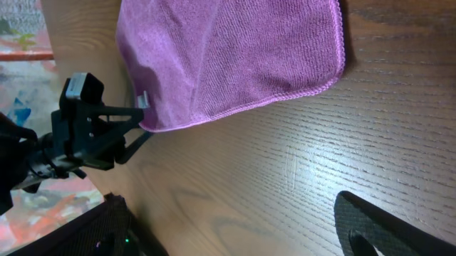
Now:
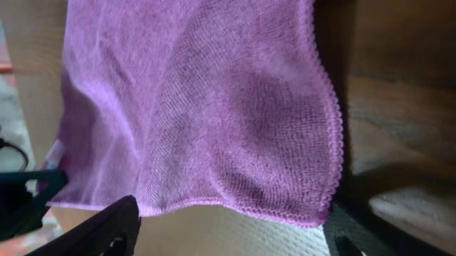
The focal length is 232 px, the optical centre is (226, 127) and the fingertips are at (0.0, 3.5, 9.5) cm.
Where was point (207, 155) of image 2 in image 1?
[249, 70]
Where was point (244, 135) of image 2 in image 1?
[277, 46]
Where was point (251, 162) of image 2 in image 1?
[282, 64]
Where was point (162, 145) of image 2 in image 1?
[215, 61]
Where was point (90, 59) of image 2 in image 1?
[145, 12]
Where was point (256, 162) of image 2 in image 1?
[286, 63]
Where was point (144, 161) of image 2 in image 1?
[199, 78]
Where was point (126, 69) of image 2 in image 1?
[178, 14]
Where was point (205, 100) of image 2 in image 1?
[249, 26]
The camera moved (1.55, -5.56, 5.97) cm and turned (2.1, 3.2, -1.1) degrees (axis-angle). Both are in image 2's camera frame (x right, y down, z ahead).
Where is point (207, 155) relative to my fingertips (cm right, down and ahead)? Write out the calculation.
Match in image 1: (249, 70)
Lens distortion: small
Corrected for the turn = (249, 70) rotated by (-2.1, -3.2, 1.1) degrees = (237, 79)
Parallax in y = 79 - 155 = -76 px
Pixels from centre = 79 - 127 = -48 px
Depth = (focal length * move down - pixels from centre * move ahead) / parallax = (232 * (-5.56) - (-48) * 5.97) / (-76) = (-1289.92 - (-286.56)) / (-76) = -1003.36 / (-76) = 13.2 cm
Right of the camera = (x - centre x) * depth / focal length = (207 - 226) * 13.2 / 232 = -1.1 cm
Down from the camera = (y - centre y) * depth / focal length = (155 - 127) * 13.2 / 232 = 1.6 cm
From the fingertips = (right, down, depth) - fingertips = (-1.1, 1.6, 13.2) - (0.0, 3.5, 9.5) = (-1.1, -1.9, 3.7) cm
Is that point where the fingertips would close? no
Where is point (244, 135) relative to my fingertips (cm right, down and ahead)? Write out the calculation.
Match in image 1: (277, 46)
Lens distortion: small
Corrected for the turn = (277, 46) rotated by (-2.1, -3.2, 1.1) degrees = (264, 57)
Parallax in y = 57 - 135 = -78 px
Pixels from centre = 57 - 127 = -70 px
Depth = (focal length * move down - pixels from centre * move ahead) / parallax = (232 * (-5.56) - (-70) * 5.97) / (-78) = (-1289.92 - (-417.9)) / (-78) = -872.02 / (-78) = 11.2 cm
Right of the camera = (x - centre x) * depth / focal length = (244 - 226) * 11.2 / 232 = 0.9 cm
Down from the camera = (y - centre y) * depth / focal length = (135 - 127) * 11.2 / 232 = 0.4 cm
From the fingertips = (right, down, depth) - fingertips = (0.9, 0.4, 11.2) - (0.0, 3.5, 9.5) = (0.9, -3.1, 1.7) cm
Is that point where the fingertips would close? no
